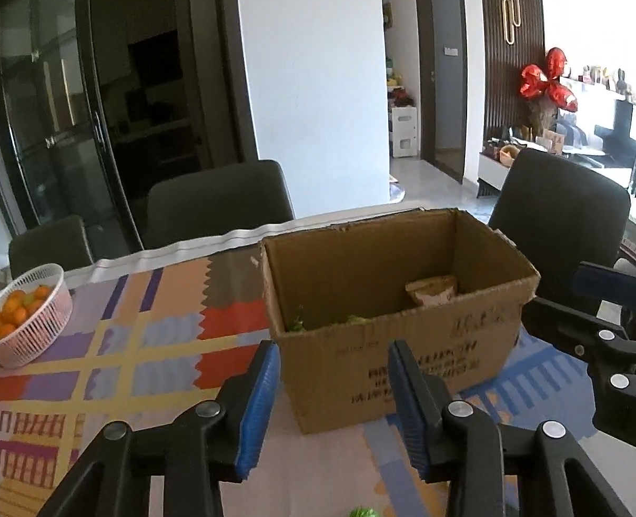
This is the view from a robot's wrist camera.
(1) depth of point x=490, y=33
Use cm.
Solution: 173.8 cm
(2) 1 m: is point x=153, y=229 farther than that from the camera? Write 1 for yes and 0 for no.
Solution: 0
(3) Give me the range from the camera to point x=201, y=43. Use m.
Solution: 1.187 m
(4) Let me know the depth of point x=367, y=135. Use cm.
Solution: 138.9 cm
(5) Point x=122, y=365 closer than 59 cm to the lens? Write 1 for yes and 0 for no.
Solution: 1
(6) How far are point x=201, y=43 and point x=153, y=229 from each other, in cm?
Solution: 102.2 cm
